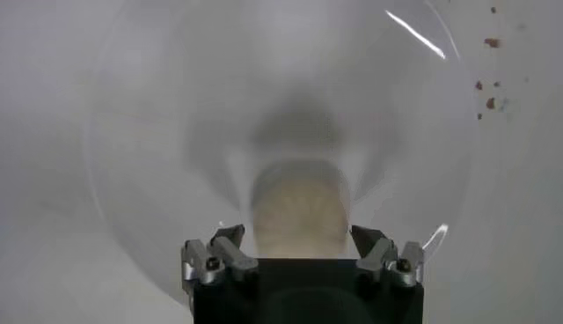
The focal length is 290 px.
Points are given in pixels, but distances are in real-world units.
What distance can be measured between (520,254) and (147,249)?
348mm

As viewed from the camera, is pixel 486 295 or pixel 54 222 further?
pixel 486 295

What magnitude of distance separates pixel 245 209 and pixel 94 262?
13.6 centimetres

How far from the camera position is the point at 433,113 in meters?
0.26

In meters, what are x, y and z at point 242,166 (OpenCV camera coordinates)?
(-0.037, 0.003, 0.251)

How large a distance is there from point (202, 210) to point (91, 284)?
0.373 ft

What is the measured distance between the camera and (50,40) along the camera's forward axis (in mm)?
233

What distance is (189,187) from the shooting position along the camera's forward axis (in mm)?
246

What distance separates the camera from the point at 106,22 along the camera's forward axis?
0.24 metres

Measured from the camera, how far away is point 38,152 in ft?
0.78

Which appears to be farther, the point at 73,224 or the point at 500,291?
the point at 500,291

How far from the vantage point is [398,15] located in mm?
243

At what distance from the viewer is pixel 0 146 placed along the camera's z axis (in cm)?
23.4

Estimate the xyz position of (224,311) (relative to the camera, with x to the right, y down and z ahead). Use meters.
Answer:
(-0.026, 0.065, 0.126)

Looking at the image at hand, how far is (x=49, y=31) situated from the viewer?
0.765 feet

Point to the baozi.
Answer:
(297, 209)

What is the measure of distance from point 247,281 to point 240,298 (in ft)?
0.04

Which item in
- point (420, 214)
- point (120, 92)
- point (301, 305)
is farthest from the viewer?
point (420, 214)
